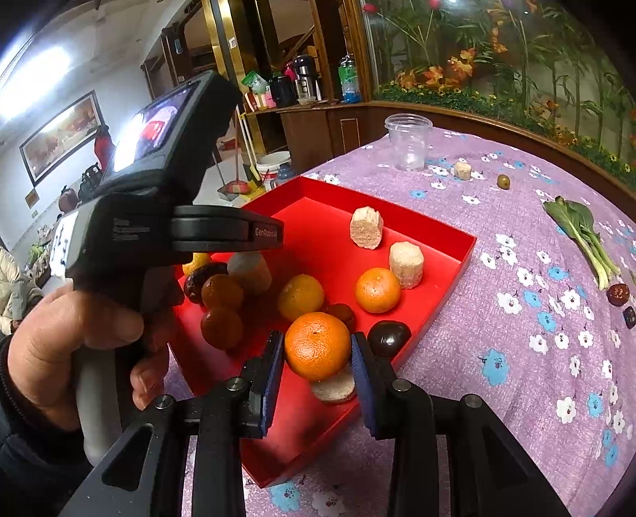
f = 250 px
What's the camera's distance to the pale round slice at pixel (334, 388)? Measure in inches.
5 in
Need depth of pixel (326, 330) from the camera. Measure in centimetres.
11 cm
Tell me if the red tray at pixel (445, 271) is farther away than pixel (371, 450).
yes
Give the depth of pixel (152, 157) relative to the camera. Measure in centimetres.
7 cm
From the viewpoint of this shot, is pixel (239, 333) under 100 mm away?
no
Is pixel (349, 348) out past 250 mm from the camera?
no
